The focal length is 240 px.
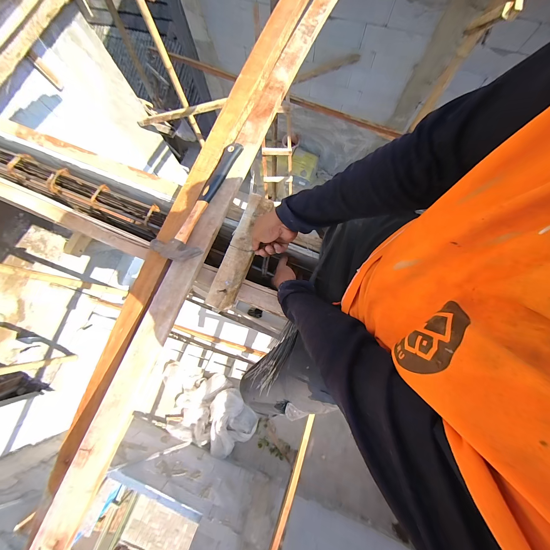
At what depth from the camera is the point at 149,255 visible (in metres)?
0.57

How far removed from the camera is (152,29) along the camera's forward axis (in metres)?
1.77

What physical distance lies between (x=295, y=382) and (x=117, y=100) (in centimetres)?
241.9

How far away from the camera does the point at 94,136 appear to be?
1.81m

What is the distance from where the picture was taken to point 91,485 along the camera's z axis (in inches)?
17.91

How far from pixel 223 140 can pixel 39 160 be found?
0.61m

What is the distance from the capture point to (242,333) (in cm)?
248.5

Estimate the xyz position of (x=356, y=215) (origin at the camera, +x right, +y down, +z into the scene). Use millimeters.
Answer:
(143, -104, 414)

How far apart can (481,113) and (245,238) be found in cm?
44.3

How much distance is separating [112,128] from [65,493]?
7.653 feet

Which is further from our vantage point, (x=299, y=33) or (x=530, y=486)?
(x=299, y=33)

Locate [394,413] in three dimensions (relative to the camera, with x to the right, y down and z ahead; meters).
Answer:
(0.109, 0.125, 0.215)

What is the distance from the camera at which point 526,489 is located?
0.385ft

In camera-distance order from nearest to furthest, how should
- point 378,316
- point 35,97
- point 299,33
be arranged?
point 378,316 → point 299,33 → point 35,97

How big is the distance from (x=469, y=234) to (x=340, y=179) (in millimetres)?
222

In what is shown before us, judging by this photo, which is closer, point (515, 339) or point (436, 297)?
point (515, 339)

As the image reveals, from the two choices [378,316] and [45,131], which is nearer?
[378,316]

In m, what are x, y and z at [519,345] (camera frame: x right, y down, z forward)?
(0.160, 0.046, 0.154)

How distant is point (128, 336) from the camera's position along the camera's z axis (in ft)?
1.82

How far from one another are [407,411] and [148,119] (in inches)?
102.37

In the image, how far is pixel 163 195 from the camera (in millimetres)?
635

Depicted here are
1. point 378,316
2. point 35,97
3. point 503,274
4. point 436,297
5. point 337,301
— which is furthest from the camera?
point 35,97

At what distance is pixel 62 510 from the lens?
434 millimetres
